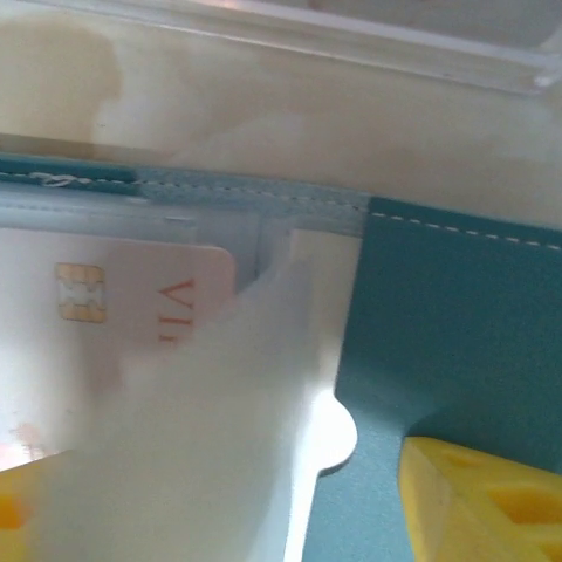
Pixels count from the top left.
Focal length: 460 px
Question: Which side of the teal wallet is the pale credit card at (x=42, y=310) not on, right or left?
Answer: Right.

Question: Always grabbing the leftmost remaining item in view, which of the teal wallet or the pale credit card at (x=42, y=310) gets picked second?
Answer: The teal wallet.

